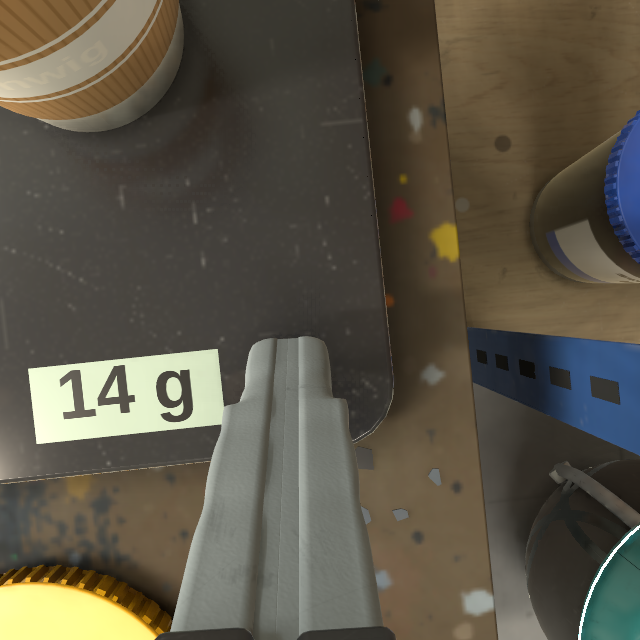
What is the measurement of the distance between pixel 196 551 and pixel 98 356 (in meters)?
0.112

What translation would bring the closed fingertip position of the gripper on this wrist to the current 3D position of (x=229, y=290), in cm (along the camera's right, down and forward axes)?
(-2.0, -2.2, 1.6)

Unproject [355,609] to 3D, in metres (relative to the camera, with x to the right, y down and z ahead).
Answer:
(0.005, 0.038, 0.076)

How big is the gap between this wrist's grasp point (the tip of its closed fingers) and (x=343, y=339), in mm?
24

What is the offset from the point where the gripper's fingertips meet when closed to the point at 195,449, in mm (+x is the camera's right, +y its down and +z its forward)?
(-31, 28, 17)

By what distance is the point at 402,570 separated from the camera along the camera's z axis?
0.670ft

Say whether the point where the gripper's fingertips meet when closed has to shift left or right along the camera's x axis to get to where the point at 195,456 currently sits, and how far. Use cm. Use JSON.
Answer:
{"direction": "left", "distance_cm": 3.1}

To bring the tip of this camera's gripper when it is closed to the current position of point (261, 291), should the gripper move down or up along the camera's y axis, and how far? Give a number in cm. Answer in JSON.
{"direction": "up", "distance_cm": 2.2}

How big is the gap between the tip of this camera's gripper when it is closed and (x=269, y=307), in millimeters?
25

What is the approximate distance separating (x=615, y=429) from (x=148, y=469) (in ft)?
0.547

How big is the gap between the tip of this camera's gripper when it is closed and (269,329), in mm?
21

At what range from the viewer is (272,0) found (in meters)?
0.182

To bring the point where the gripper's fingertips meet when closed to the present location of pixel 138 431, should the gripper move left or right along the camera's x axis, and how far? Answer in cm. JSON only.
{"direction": "left", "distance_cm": 4.9}

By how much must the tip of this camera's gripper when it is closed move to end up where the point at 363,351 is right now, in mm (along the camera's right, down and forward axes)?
(23, -3, 17)

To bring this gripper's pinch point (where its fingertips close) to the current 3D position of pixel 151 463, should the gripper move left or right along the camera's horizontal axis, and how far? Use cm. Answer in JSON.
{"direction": "left", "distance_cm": 4.5}

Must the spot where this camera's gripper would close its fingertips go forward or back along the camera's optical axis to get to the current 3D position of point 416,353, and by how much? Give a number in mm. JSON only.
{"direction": "forward", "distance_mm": 36}

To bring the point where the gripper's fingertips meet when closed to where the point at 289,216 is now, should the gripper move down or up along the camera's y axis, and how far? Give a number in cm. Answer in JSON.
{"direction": "up", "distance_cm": 4.6}

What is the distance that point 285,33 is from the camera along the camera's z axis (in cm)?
18.3

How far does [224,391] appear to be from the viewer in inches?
7.25

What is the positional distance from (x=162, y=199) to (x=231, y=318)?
0.043m
